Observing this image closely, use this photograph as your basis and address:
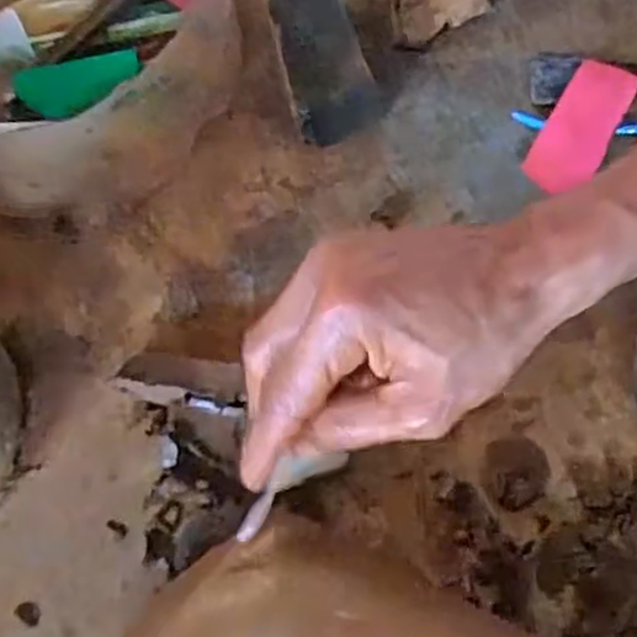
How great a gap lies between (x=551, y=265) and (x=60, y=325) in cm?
35.0

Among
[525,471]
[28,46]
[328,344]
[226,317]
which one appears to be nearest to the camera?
[328,344]

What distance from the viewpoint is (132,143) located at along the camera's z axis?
1.652ft

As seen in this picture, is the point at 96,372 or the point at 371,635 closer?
the point at 371,635

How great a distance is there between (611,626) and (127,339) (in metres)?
0.337

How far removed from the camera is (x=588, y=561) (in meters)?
0.450

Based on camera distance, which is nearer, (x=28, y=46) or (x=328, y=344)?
(x=328, y=344)

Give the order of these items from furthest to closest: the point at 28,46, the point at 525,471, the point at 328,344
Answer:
the point at 28,46
the point at 525,471
the point at 328,344

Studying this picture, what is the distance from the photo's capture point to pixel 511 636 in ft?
1.020

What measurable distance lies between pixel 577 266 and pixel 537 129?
25.1 centimetres

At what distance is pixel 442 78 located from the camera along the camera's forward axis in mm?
561

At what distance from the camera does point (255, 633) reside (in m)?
0.330

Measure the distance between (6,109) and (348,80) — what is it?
0.237 metres

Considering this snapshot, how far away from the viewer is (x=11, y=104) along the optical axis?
57.8 cm

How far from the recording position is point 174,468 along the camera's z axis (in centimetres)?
50.8

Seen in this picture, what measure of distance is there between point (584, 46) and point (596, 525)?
13.32 inches

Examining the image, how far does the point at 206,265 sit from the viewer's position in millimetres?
558

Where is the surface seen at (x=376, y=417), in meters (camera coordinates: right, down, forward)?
(0.023, 0.038, 0.324)

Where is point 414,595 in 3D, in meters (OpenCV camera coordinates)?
(0.038, 0.104, 0.320)

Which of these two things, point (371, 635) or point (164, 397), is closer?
point (371, 635)

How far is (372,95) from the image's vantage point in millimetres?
557

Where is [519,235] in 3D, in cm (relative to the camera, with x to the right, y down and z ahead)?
(8.3, -3.4, 32.4)

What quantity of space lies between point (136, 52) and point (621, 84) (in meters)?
0.342
